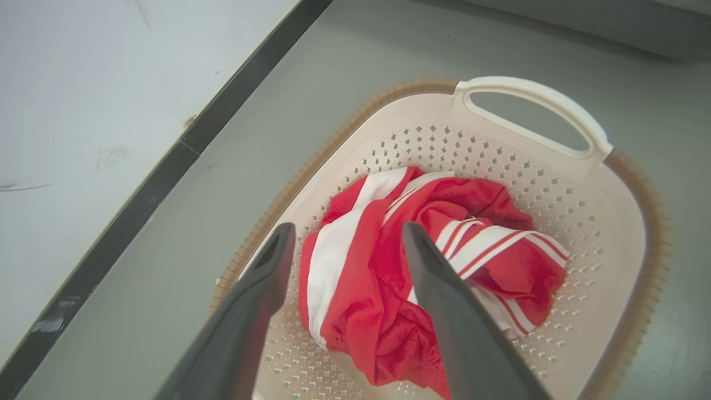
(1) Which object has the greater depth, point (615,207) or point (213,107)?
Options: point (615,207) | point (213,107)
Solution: point (213,107)
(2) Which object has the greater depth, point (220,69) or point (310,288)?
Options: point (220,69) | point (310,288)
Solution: point (220,69)
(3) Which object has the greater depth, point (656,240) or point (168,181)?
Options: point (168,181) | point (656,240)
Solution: point (168,181)
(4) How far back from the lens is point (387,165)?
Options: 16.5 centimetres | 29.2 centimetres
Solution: 29.2 centimetres
